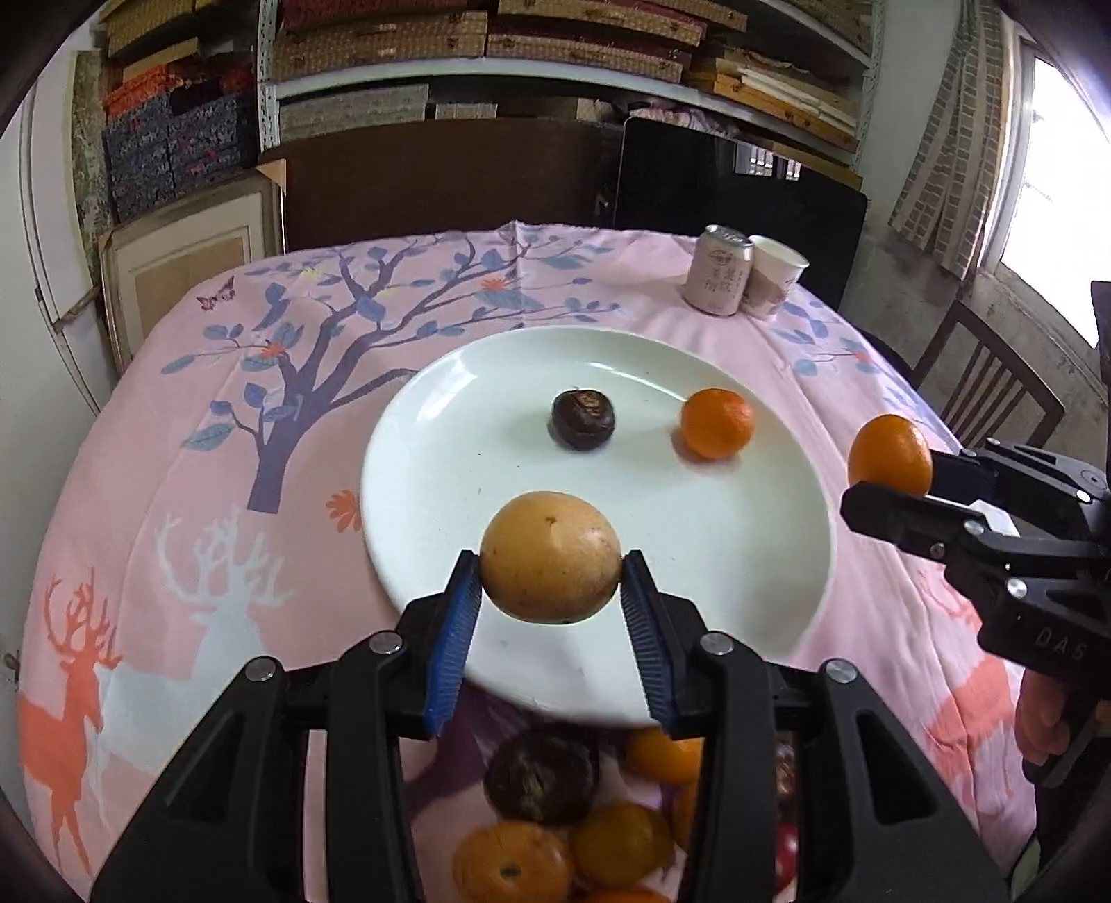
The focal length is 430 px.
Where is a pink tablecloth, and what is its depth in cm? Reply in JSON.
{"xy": [207, 430], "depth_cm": 23.7}
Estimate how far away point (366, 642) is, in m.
0.075
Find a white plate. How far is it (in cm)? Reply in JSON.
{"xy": [432, 444], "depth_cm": 23.3}
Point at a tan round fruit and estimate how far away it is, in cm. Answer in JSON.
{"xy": [549, 556], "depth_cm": 10.4}
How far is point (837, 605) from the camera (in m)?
0.202
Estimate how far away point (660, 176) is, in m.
0.906
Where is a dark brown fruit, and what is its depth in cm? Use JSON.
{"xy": [584, 418], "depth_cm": 24.6}
